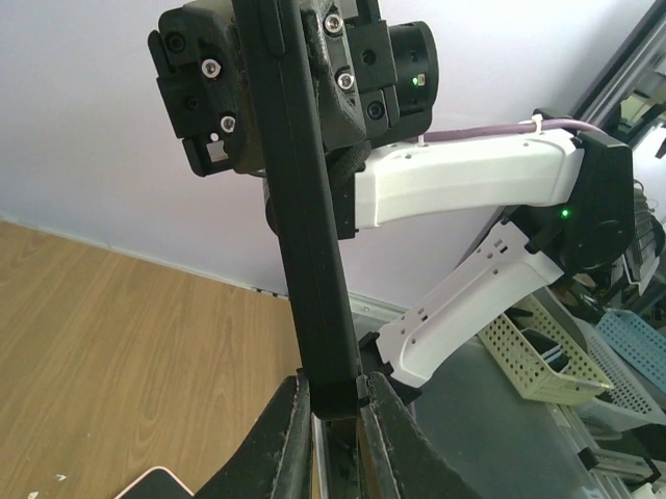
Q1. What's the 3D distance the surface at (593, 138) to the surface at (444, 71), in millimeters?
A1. 324 mm

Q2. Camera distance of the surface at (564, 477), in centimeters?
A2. 65.3 cm

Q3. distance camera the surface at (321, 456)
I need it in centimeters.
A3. 49.2 cm

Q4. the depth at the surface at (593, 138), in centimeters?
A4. 31.3 cm

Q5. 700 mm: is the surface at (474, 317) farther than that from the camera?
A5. no

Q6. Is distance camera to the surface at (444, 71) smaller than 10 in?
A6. no

